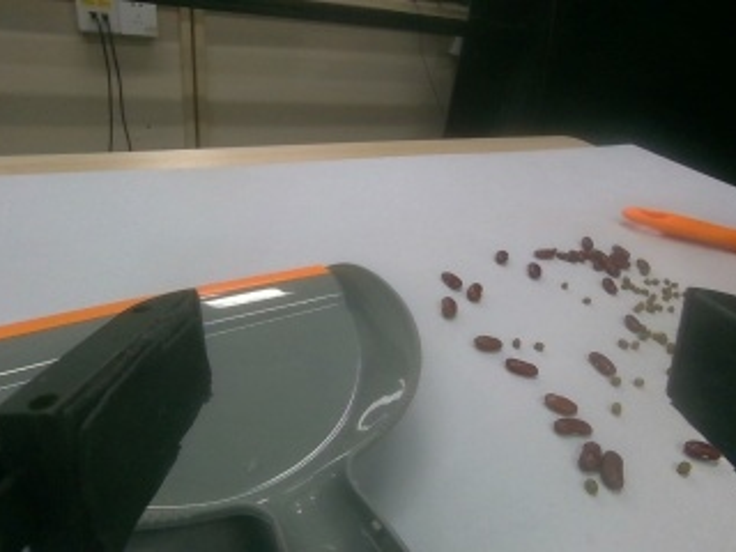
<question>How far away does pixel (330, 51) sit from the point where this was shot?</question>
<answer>149.9 cm.</answer>
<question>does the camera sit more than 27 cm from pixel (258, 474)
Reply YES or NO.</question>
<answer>NO.</answer>
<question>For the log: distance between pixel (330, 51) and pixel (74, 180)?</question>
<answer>129.6 cm.</answer>
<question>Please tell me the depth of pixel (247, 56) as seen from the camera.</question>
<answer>140.6 cm.</answer>
